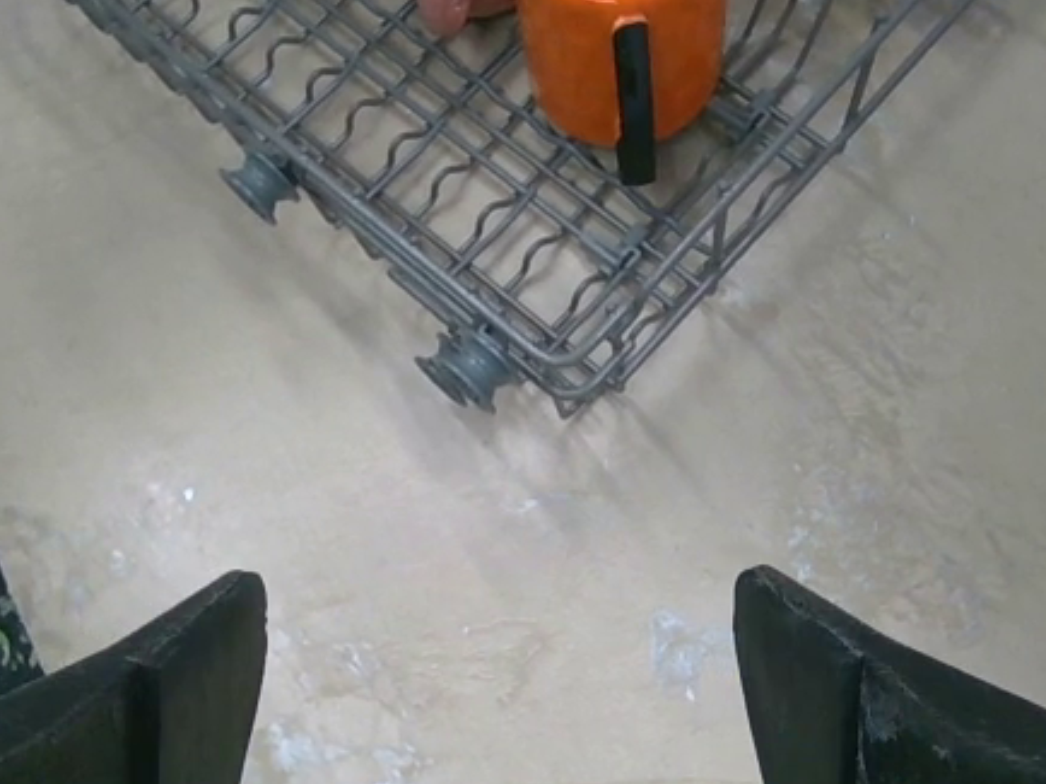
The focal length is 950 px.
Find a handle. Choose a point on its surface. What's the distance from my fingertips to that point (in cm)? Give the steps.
Where the fingertips would meet: at (498, 586), depth ≈ 15.0 cm
Handle: at (630, 39), depth ≈ 34.8 cm
Forward = object depth - fingertip depth = 34.8 - 15.0 = 19.8 cm
Right of the fingertips ≈ 4.7 cm
Down from the fingertips ≈ -18.0 cm
Distance = √(forward² + right² + down²) = √(19.8² + 4.7² + (-18.0)²) = 27.2 cm
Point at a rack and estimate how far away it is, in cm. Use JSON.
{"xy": [555, 273], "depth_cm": 42.4}
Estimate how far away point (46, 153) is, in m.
0.49
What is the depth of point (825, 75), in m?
0.42
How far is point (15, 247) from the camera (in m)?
0.48
